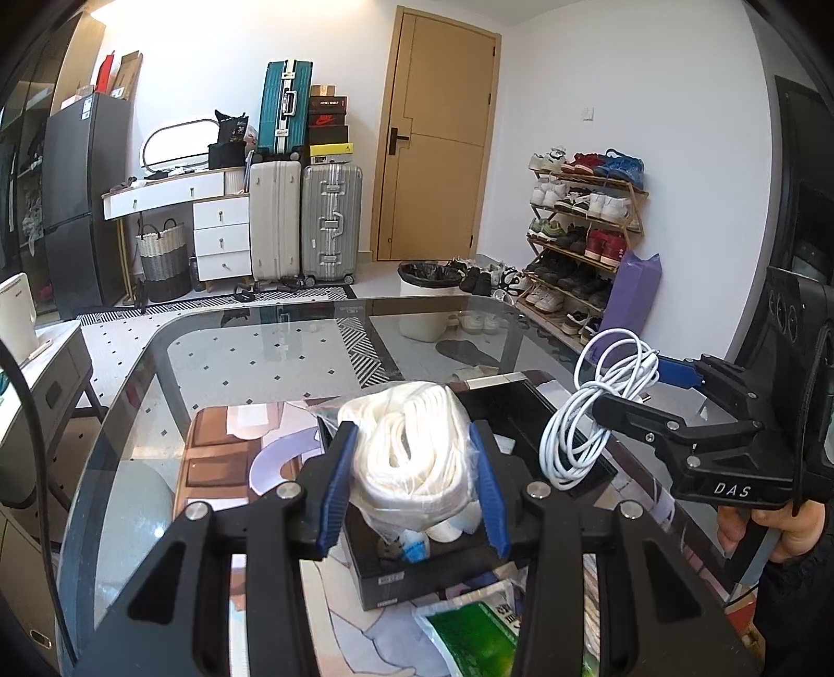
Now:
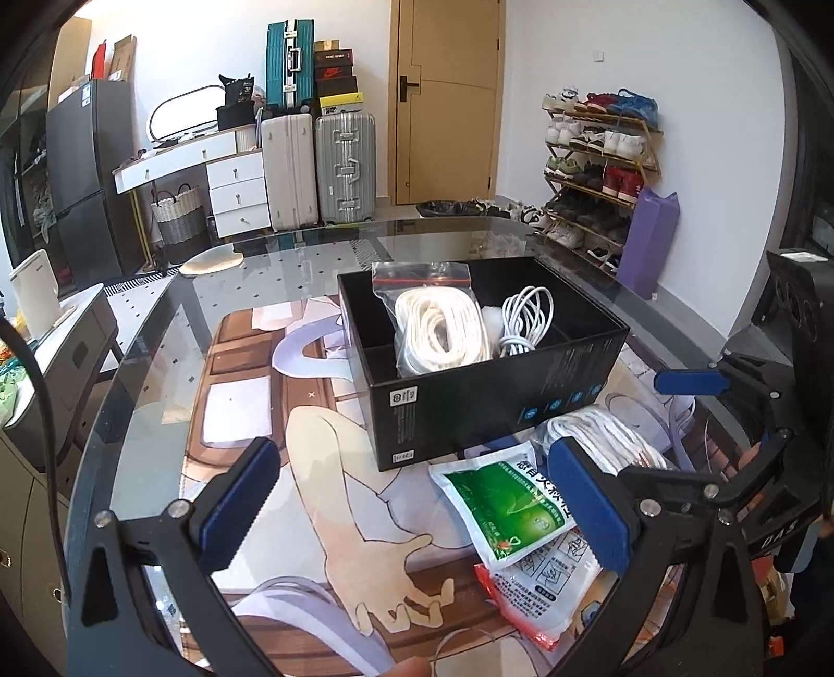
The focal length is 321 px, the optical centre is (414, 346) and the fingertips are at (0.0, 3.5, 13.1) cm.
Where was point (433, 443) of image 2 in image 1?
[416, 590]
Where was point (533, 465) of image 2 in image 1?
[511, 607]
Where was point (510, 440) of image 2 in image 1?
[490, 577]
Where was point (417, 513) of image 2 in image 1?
[402, 649]
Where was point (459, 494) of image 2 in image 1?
[441, 639]
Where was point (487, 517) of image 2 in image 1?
[467, 662]
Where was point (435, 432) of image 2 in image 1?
[418, 582]
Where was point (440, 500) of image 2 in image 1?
[422, 638]
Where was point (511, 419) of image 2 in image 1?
[490, 557]
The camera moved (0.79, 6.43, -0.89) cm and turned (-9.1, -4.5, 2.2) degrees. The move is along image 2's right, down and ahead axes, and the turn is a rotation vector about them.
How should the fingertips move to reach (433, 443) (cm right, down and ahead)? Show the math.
Match in image 1: (416, 590)
Lens distortion: too large to triangulate
Estimated depth ≈ 17.8 cm
Right of the camera ≈ 1.1 cm
Down from the camera ≈ 5.6 cm
From the fingertips = (right, down, depth) − fingertips = (1.1, 5.6, 17.8) − (0.0, 3.5, 13.1) = (1.1, 2.1, 4.7) cm
Between the fingers? no
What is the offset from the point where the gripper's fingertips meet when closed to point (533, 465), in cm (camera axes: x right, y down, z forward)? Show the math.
Match in image 1: (511, 607)
Lens distortion: too large to triangulate
Estimated depth ≈ 17.4 cm
Right of the camera ≈ 7.1 cm
Down from the camera ≈ 7.1 cm
From the fingertips = (right, down, depth) − fingertips = (7.1, 7.1, 17.4) − (0.0, 3.5, 13.1) = (7.1, 3.6, 4.3) cm
Between the fingers? no
